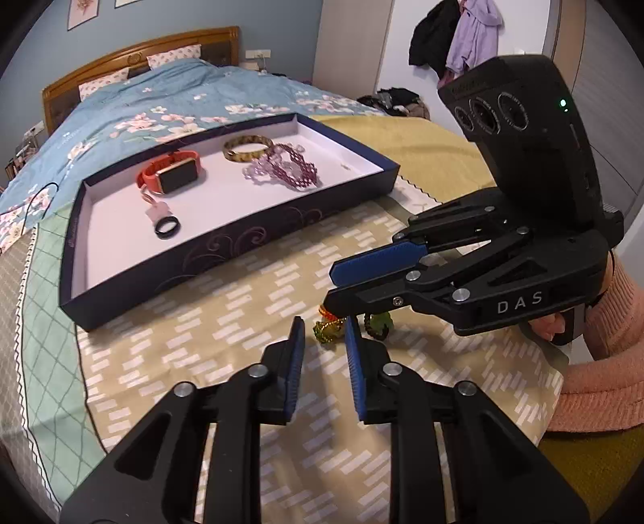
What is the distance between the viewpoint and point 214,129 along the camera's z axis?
251 millimetres

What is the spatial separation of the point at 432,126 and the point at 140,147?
0.641 m

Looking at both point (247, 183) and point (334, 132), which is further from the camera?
point (334, 132)

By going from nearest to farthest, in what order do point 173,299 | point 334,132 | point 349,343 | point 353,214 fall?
1. point 349,343
2. point 173,299
3. point 353,214
4. point 334,132

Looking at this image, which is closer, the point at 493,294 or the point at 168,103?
the point at 493,294

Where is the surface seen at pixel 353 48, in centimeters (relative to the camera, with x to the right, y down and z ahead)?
(25.5, -187.7, 159.2)

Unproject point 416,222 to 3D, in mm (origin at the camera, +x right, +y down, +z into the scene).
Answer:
(61, -25, 157)

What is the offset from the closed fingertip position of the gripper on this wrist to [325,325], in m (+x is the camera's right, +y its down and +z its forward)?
(0.001, 0.001, 0.002)

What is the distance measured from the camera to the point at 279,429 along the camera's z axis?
97 mm

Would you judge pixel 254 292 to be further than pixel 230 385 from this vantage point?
Yes

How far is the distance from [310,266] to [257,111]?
2.389 ft

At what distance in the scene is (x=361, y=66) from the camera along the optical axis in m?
1.650

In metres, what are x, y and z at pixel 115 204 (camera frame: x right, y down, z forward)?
(-0.215, -0.056, 0.183)

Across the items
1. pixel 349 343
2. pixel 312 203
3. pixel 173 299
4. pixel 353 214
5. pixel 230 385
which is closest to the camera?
pixel 230 385

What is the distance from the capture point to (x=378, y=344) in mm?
96

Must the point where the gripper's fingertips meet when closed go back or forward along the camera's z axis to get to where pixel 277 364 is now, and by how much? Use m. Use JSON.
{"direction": "back", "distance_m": 0.046}

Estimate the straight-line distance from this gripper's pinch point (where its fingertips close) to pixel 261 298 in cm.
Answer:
4.3

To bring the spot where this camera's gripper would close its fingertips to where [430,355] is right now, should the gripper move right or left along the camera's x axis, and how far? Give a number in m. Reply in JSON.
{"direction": "right", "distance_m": 0.064}

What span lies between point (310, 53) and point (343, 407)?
2865 millimetres

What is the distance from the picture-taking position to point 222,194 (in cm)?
20.7

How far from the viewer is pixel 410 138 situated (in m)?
0.380

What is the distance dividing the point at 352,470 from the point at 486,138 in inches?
7.21

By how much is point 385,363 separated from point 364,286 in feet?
0.153

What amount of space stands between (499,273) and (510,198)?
7.0cm

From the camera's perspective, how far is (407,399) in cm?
6.3

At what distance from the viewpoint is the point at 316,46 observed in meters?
1.864

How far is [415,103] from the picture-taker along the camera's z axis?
4.563 feet
